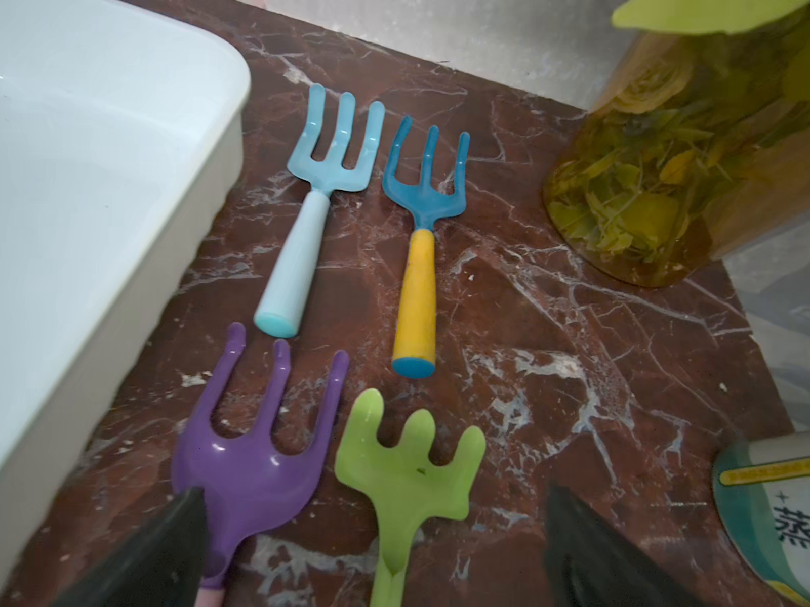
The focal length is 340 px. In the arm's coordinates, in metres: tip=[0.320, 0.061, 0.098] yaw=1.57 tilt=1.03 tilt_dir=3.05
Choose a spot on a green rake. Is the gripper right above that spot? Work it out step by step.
Green rake: at (407, 467)
Spot straight below the gripper: (344, 516)
Error right in the image: about 0.031 m
Error up in the image: about 0.020 m
Image right, in the arm's axes = (cos(yaw), sin(yaw)) = (cos(1.57), sin(1.57)) = (0.001, 1.000)
Image up, in the arm's axes = (-sin(yaw), cos(yaw)) = (-1.000, 0.001)
Move = error right * image right + error up * image up = 0.031 * (0.001, 1.000) + 0.020 * (-1.000, 0.001) = (-0.020, 0.031) m
Goal = tip + move = (0.320, 0.061) + (-0.020, 0.031) = (0.300, 0.092) m
Length of the move = sqrt((-0.020)^2 + 0.031^2) = 0.037 m
Lined up (within 0.02 m)? 0.037 >= 0.02, so no
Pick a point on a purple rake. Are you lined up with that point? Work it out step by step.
Purple rake: at (249, 463)
Spot straight below the gripper: (344, 516)
Error right in the image: about -0.049 m
Error up in the image: about 0.020 m
Image right, in the arm's axes = (cos(yaw), sin(yaw)) = (cos(1.57), sin(1.57)) = (0.001, 1.000)
Image up, in the arm's axes = (-sin(yaw), cos(yaw)) = (-1.000, 0.001)
Move = error right * image right + error up * image up = -0.049 * (0.001, 1.000) + 0.020 * (-1.000, 0.001) = (-0.020, -0.049) m
Goal = tip + move = (0.320, 0.061) + (-0.020, -0.049) = (0.300, 0.012) m
Length of the move = sqrt((-0.020)^2 + (-0.049)^2) = 0.053 m
Lined up (within 0.02 m)? 0.053 >= 0.02, so no
